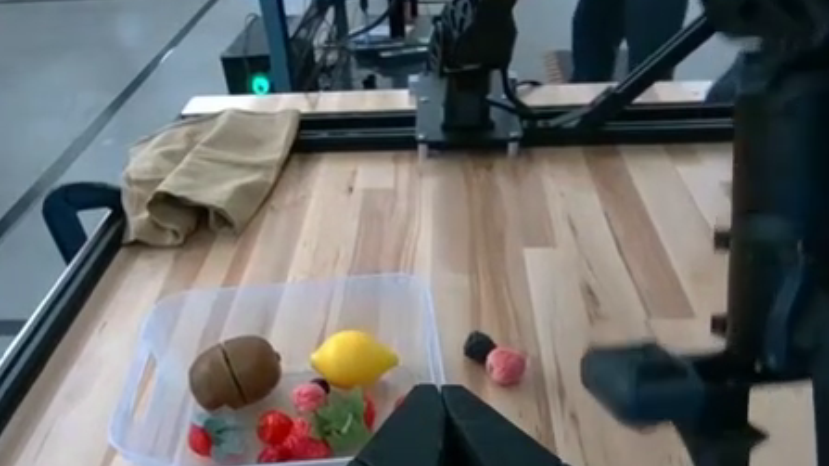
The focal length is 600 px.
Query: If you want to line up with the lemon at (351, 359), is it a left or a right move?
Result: To line up with the lemon at (351, 359), the gripper must shift left.
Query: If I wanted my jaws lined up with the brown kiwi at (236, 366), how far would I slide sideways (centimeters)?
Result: The arm's lateral step to align the jaws with the brown kiwi at (236, 366) is 12.4 centimeters left.
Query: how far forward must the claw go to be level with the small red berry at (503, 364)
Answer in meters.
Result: Only counting the approach direction, the small red berry at (503, 364) is forward of the fingertip plane by 0.319 meters.
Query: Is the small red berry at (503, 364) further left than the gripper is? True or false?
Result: False
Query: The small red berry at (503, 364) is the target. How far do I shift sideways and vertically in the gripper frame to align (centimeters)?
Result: To line the gripper up with the small red berry at (503, 364) in its own frame, it should move 7.2 centimeters right and 13.8 centimeters down.
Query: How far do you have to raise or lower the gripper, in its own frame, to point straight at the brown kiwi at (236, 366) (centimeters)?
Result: In the gripper's own frame, the vertical correction needed to align with the brown kiwi at (236, 366) is 12.8 centimeters down.
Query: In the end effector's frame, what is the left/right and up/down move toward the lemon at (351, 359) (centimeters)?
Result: Aligning the claw with the lemon at (351, 359) in gripper coordinates takes 4.2 centimeters left and 12.2 centimeters down.
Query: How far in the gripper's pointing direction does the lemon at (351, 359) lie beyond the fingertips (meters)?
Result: Counting only the direction the gripper points, the lemon at (351, 359) is ahead of the jaw tips by 0.295 meters.
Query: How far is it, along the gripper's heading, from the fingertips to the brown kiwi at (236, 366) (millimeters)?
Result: Counting only the direction the gripper points, the brown kiwi at (236, 366) is ahead of the jaw tips by 294 millimeters.
